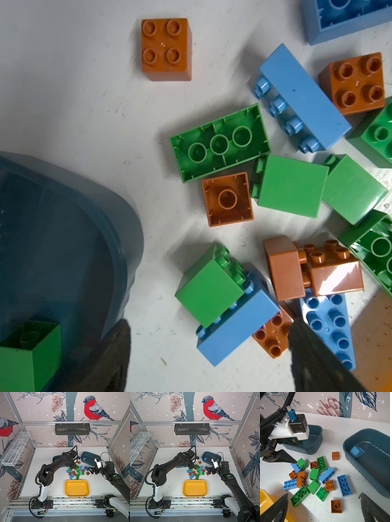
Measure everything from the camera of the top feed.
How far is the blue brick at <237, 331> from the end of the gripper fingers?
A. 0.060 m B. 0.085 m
B
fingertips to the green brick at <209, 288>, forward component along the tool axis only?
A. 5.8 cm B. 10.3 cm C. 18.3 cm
A
